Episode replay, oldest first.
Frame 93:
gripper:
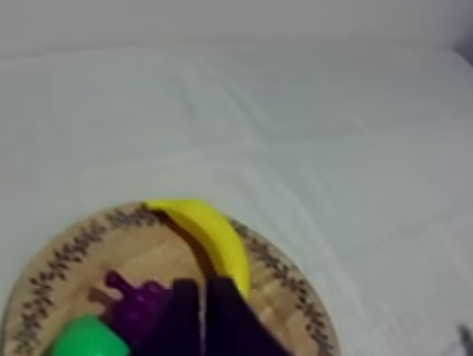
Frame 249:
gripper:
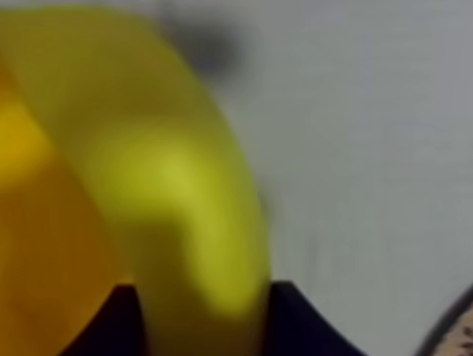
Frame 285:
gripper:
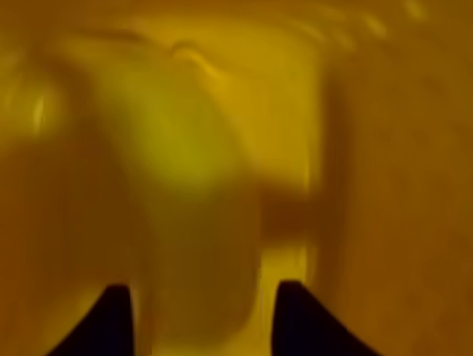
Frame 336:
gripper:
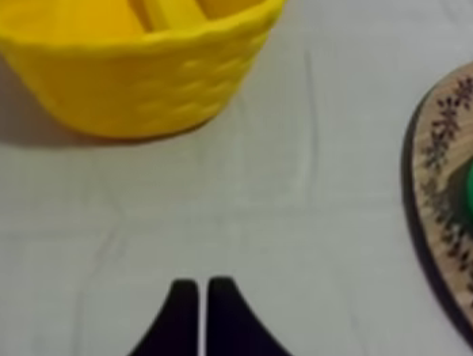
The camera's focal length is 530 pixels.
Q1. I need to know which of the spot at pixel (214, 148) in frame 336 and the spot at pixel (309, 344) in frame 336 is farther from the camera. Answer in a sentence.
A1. The spot at pixel (214, 148) in frame 336 sits farther back.

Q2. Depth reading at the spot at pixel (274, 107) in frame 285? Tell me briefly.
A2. Maybe 195 mm.

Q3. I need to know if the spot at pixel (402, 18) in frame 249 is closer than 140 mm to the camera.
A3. No.

